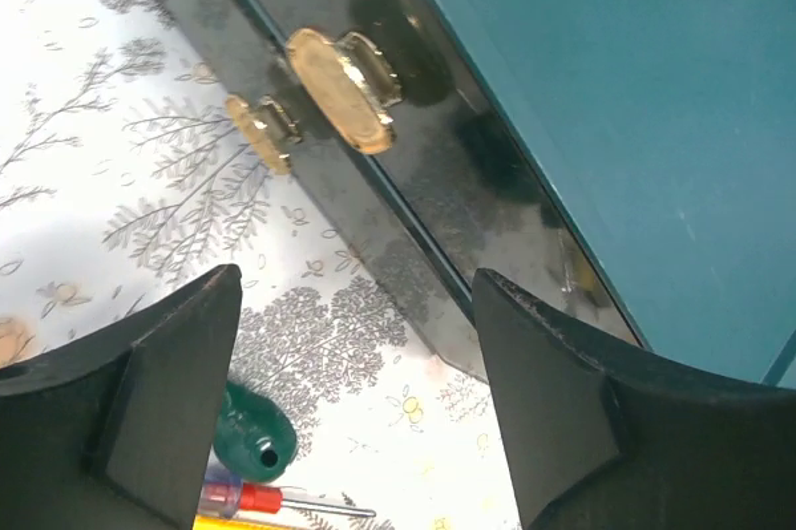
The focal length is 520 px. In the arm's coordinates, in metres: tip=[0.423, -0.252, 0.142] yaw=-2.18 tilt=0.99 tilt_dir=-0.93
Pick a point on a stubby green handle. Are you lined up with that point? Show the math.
Stubby green handle: pixel (254, 433)
Where the gripper would land if lowered straight down: (255, 260)
Offset right in the image ≈ -0.006 m
Offset up in the image ≈ -0.075 m
Image right, in the arm's axes = (cos(yaw), sin(yaw)) = (cos(-2.18), sin(-2.18)) = (-0.572, -0.820)
Image up, in the arm's axes = (-sin(yaw), cos(yaw)) = (0.820, -0.572)
Move = offset right · image right + offset up · image up = -0.006 · (-0.572, -0.820) + (-0.075) · (0.820, -0.572) = (-0.058, 0.048) m
Goal = tip + move = (0.423, -0.252) + (-0.058, 0.048) = (0.365, -0.204) m
Length of the move = √((-0.058)² + 0.048²) = 0.075 m
Lined up (within 0.02 m)? 0.075 ≥ 0.02, so no
